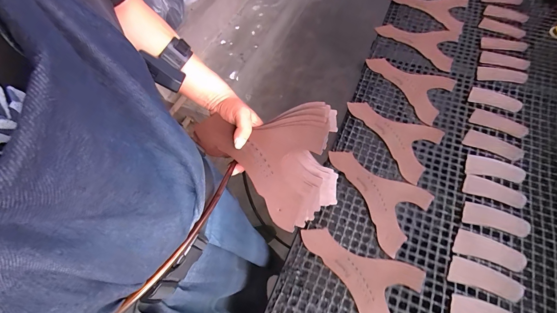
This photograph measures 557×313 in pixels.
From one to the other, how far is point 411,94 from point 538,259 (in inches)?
16.44

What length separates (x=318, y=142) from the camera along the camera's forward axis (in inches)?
16.06

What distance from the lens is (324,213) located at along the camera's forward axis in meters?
0.557

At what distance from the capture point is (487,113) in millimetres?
663

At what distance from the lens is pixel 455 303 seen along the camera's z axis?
0.464 m

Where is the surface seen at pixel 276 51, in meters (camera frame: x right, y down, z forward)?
(-0.010, -0.641, 1.668)

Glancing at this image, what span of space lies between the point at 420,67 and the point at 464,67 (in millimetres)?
111

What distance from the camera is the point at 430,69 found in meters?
0.733

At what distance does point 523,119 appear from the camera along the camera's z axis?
0.649 m

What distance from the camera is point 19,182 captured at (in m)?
0.097

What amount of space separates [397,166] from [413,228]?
0.138 m

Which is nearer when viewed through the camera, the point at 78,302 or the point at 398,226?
the point at 78,302

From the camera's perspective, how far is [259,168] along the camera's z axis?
0.416 m

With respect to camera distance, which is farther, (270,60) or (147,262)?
(270,60)

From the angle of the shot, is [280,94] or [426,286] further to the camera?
[280,94]

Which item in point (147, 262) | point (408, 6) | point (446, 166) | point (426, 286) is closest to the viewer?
point (147, 262)

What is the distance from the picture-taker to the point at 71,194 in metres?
0.125

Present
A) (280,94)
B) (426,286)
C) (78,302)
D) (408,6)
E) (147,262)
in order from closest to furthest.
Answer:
(78,302), (147,262), (426,286), (408,6), (280,94)

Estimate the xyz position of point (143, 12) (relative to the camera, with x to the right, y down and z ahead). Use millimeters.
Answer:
(-197, -210, 398)

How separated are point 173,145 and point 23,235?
0.411 ft

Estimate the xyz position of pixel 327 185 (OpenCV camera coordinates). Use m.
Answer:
(0.077, 0.046, 0.433)

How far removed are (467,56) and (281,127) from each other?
2.136 feet

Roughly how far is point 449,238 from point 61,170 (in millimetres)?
606
